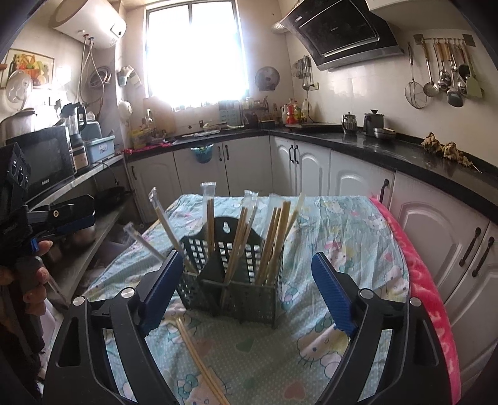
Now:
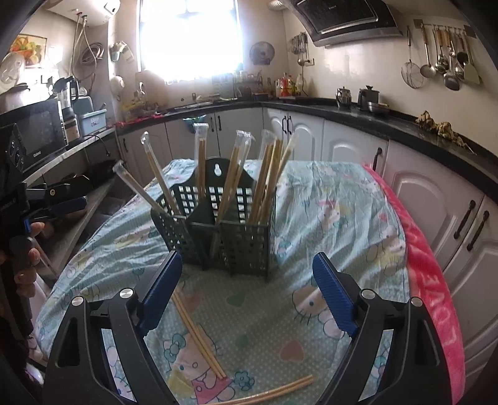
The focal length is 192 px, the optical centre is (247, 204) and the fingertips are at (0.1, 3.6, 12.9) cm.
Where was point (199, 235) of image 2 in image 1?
[209, 289]
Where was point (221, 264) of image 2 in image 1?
[231, 313]
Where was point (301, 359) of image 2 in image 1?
[302, 397]
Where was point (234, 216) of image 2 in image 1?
[243, 269]
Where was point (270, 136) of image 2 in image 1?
[277, 199]
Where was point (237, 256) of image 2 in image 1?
[245, 305]
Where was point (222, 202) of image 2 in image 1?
[231, 258]
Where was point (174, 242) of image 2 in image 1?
[185, 291]
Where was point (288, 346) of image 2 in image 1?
[291, 387]
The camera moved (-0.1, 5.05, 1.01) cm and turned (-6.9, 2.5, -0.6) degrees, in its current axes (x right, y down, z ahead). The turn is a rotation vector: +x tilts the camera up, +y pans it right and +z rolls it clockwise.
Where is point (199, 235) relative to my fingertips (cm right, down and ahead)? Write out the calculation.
Match in image 1: (209, 289)
Lens distortion: too large to triangulate
Estimated depth ≈ 26.0 cm
Right of the camera ≈ -6.8 cm
Down from the camera ≈ 4.2 cm
From the fingertips = (right, down, depth) - fingertips = (-6.8, 4.2, 26.0) - (0.1, 3.6, 12.9) = (-6.9, 0.6, 13.1) cm
Is that point where the fingertips would close? no
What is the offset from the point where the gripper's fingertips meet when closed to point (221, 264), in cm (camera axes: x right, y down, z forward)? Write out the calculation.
Match in image 1: (231, 313)
Lens distortion: too large to triangulate
Estimated depth ≈ 28.8 cm
Right of the camera ≈ -4.1 cm
Down from the camera ≈ 9.4 cm
From the fingertips = (right, down, depth) - fingertips = (-4.1, 9.4, 28.8) - (0.1, 3.6, 12.9) = (-4.2, 5.8, 15.9) cm
Is that point where the fingertips would close? no
